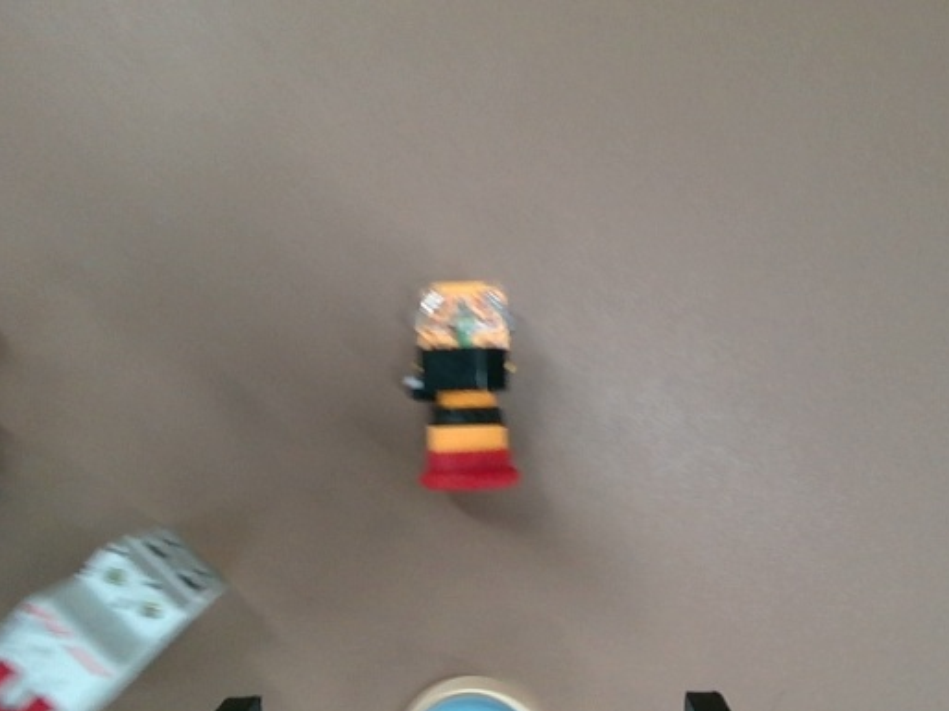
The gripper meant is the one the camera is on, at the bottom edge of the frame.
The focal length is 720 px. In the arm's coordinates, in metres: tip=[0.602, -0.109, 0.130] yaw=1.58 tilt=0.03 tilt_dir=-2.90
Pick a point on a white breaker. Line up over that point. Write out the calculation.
White breaker: at (80, 638)
Spot straight below the gripper: (494, 561)
Gap right in the picture ≈ -0.136 m
Gap up in the picture ≈ -0.009 m
Picture right, in the arm's axes = (cos(yaw), sin(yaw)) = (cos(1.58), sin(1.58)) = (-0.009, 1.000)
Picture up, in the arm's axes = (-sin(yaw), cos(yaw)) = (-1.000, -0.009)
Move = gap right × picture right + gap up × picture up = -0.136 × (-0.009, 1.000) + (-0.009) × (-1.000, -0.009) = (0.010, -0.136) m
Goal = tip + move = (0.602, -0.109) + (0.010, -0.136) = (0.612, -0.245) m
Length of the move = √(0.010² + (-0.136)²) = 0.136 m
Lined up before the move (within 0.02 m)? 0.136 ≥ 0.02, so no
